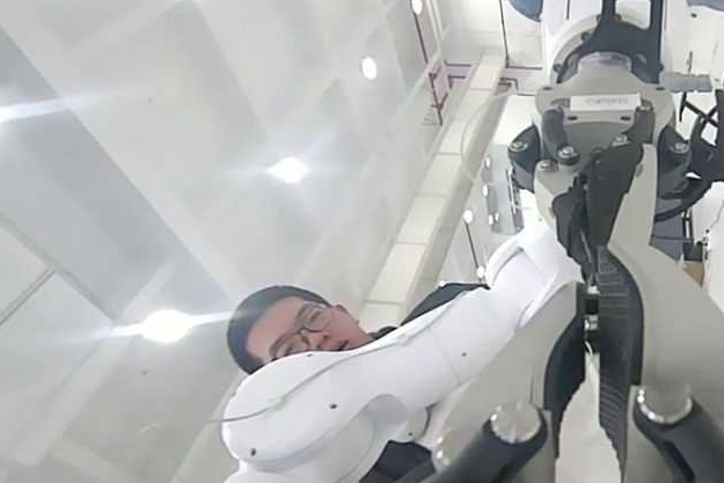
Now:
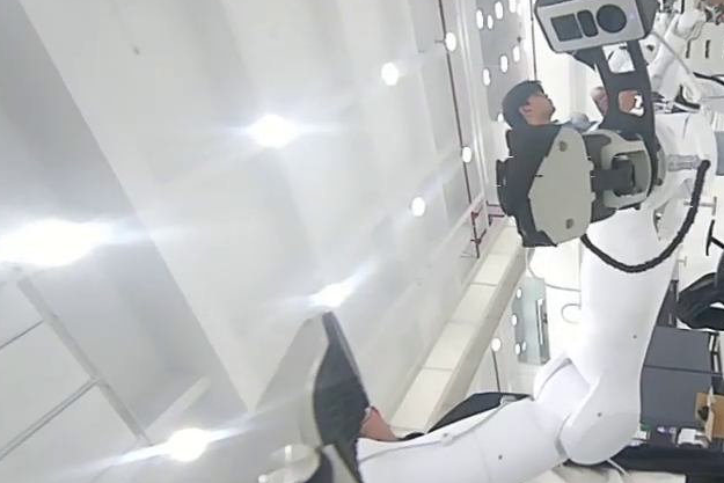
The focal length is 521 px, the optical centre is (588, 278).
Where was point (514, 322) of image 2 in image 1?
[486, 192]
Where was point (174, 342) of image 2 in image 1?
[126, 226]
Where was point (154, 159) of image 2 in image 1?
[50, 16]
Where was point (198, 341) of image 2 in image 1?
[153, 224]
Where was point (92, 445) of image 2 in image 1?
[67, 331]
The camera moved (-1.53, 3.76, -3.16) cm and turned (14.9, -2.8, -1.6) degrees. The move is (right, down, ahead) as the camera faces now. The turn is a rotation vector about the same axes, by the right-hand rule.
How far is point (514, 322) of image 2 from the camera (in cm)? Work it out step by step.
In image 1: (486, 192)
Lens distortion: small
With the camera's turn undone = (486, 192) rotated by (-14.9, 2.8, 1.6) degrees = (514, 326)
Shift in y = 326 - 322 = 4 px, too small to triangulate
Depth: about 619.8 cm
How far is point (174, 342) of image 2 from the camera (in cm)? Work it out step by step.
In image 1: (126, 226)
Lens distortion: small
With the camera's turn undone = (126, 226) rotated by (-14.9, 2.8, 1.6) degrees = (167, 350)
Shift in y = 350 - 342 = 8 px, too small to triangulate
Depth: about 352.2 cm
